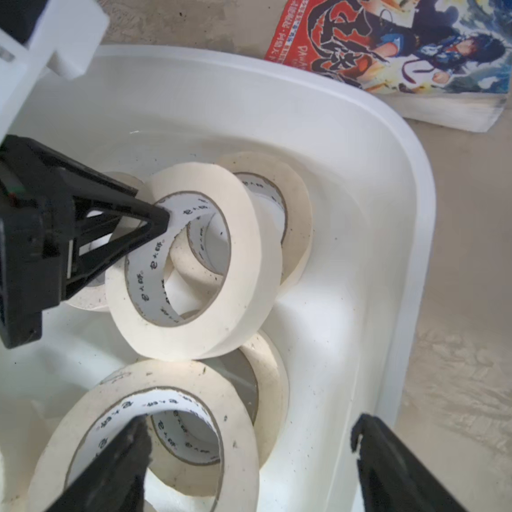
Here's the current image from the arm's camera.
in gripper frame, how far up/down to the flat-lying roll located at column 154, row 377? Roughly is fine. Go 5cm down.
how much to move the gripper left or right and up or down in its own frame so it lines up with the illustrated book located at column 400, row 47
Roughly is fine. You'd move 13cm to the right and 13cm up.
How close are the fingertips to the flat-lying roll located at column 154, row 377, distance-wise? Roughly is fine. That's about 10cm.
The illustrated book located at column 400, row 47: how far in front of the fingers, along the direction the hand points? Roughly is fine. About 26cm.
